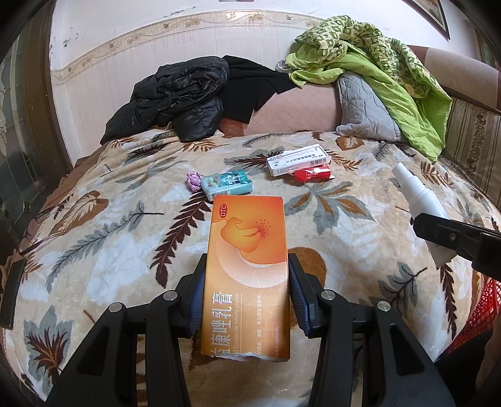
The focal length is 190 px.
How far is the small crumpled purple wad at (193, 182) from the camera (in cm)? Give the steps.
True span ≈ 3.6 cm
Edges: (193, 171), (193, 193)
Apparent span = 193 - 171 = 22 px
Depth = focal length × true span / apparent span = 190 × 3.6 / 22 = 31.1 cm
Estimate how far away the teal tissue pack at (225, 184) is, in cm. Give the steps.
True span ≈ 7.8 cm
Edges: (202, 189), (250, 180)
Apparent span = √((250 - 202)² + (189 - 180)²) = 49 px
Depth = focal length × true span / apparent span = 190 × 7.8 / 49 = 30.2 cm
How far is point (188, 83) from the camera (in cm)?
51.4
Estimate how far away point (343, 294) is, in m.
0.155
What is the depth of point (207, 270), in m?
0.095
